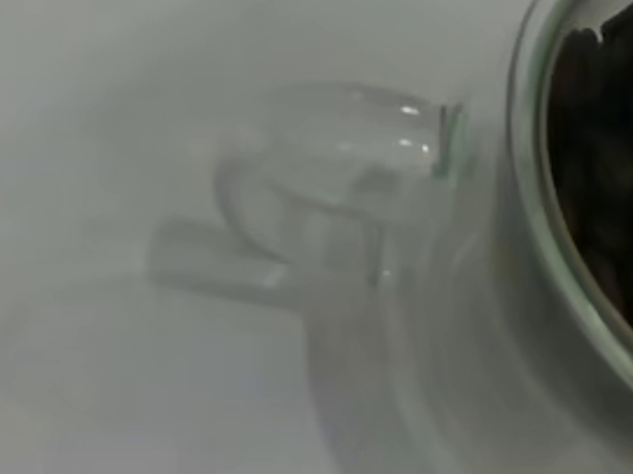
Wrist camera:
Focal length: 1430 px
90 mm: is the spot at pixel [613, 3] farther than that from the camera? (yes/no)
yes
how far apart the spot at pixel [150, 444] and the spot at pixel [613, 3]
Approximately 104 mm.
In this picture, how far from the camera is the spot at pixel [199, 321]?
Depth: 251 mm.
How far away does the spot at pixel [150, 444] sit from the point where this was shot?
Somewhere near 240 mm.
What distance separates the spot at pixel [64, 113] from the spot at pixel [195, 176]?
About 26 mm apart.
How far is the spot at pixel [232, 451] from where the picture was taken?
Maybe 243 mm.
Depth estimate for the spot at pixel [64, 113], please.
Roughly 261 mm.
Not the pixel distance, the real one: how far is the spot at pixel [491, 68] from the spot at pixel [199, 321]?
Around 81 mm, point to point.
